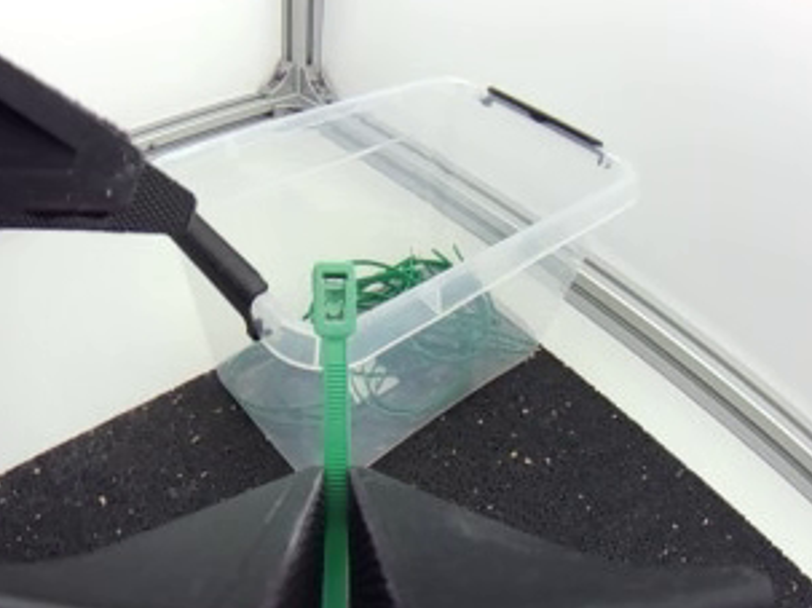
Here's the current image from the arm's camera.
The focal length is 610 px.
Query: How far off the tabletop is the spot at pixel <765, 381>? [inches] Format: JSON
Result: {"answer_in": 0.9}
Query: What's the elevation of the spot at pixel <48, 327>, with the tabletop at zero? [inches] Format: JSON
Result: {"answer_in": 0.0}
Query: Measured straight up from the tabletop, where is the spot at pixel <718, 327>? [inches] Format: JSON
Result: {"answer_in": 1.4}
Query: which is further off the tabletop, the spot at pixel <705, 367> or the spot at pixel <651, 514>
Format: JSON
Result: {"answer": "spot at pixel <705, 367>"}
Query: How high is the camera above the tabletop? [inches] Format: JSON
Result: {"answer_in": 13.7}
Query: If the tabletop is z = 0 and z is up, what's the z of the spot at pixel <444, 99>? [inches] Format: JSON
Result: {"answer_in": 6.8}
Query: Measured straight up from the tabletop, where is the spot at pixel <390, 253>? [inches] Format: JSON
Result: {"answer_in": 1.6}
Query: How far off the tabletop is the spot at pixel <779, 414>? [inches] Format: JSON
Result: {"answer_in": 0.8}
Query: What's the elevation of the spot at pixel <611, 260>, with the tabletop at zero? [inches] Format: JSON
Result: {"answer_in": 1.3}
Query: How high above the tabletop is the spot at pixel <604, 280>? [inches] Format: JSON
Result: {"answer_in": 1.0}
